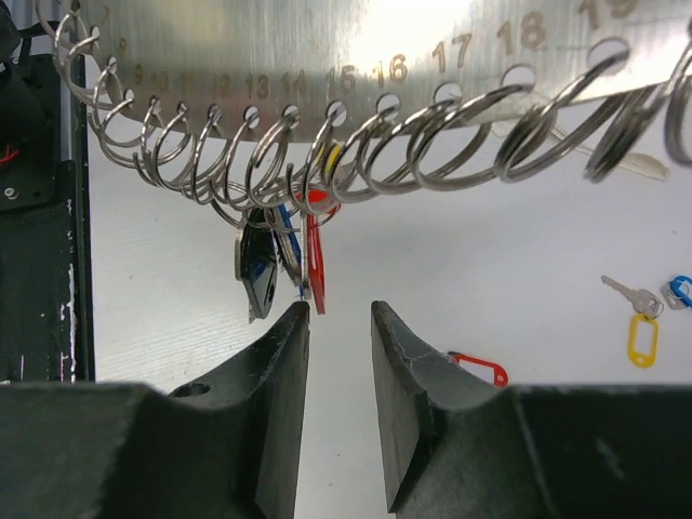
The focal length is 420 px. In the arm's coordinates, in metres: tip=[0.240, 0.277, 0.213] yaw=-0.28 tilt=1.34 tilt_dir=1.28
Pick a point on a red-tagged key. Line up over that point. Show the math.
Red-tagged key: at (498, 375)
Where the gripper would land: (327, 393)
Gap right in the image ≈ 0.140 m
Gap up in the image ≈ 0.014 m
Image right, in the arm's axes = (cos(yaw), sin(yaw)) = (cos(-0.28), sin(-0.28)) = (0.961, -0.276)
Image up, in the arm's axes = (-sin(yaw), cos(yaw)) = (0.276, 0.961)
Move = gap right * image right + gap up * image up = 0.140 * (0.961, -0.276) + 0.014 * (0.276, 0.961) = (0.138, -0.025) m
Target = tip + move = (0.240, 0.277) + (0.138, -0.025) = (0.378, 0.252) m
Length of the move = sqrt(0.138^2 + (-0.025)^2) = 0.140 m
Lined up before moving (within 0.02 m)? 0.140 >= 0.02, so no
